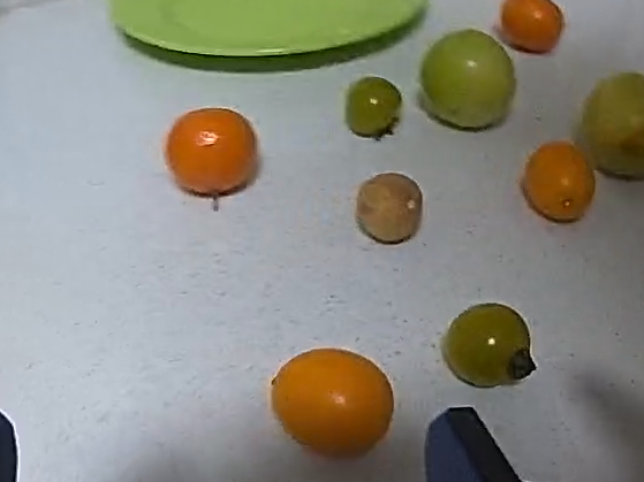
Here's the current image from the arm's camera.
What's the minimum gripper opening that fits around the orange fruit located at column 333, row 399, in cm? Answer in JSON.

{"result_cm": 3.7}

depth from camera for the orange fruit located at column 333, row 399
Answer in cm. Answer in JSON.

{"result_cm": 20.5}

